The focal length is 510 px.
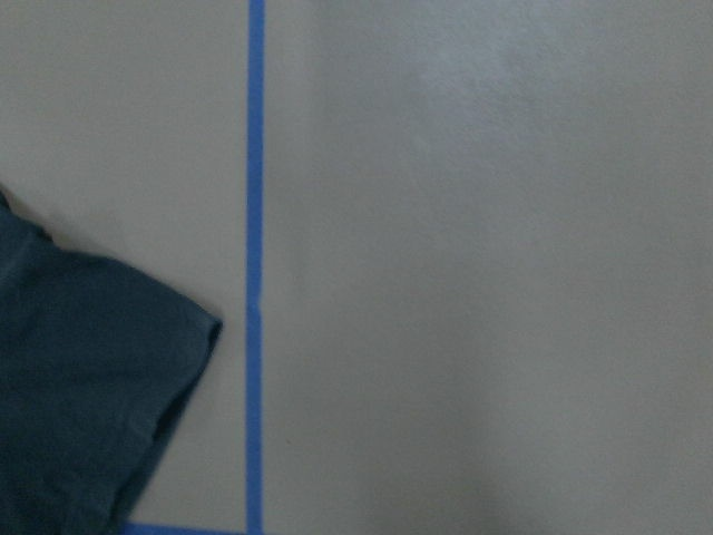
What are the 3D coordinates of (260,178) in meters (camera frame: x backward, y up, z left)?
(-0.301, 0.051, 0.057)

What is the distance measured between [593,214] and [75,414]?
31.8 cm

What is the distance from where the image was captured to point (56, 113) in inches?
12.89

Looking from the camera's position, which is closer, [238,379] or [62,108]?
[238,379]

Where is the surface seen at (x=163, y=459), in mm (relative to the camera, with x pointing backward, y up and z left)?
(-305, -115, 115)

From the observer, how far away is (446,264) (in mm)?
281

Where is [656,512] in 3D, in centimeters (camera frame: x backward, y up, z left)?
(-25.7, -12.3, -15.0)

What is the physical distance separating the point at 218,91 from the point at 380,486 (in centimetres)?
24.5

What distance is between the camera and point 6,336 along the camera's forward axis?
0.318 m

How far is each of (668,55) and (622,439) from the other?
19.9cm

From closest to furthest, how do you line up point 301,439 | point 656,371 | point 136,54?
point 656,371 < point 301,439 < point 136,54

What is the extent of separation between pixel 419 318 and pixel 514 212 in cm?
7.6

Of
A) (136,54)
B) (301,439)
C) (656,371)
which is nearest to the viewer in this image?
(656,371)

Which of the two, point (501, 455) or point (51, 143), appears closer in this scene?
point (501, 455)

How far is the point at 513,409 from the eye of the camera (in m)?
0.270

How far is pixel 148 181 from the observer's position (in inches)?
12.37

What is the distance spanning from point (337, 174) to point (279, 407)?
137 mm

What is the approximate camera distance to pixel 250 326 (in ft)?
0.980

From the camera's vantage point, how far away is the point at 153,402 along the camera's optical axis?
303mm

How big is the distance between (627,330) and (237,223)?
22.0 centimetres

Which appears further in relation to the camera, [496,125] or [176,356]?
[176,356]

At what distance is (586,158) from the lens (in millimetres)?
270

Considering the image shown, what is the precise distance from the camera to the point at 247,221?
0.301m
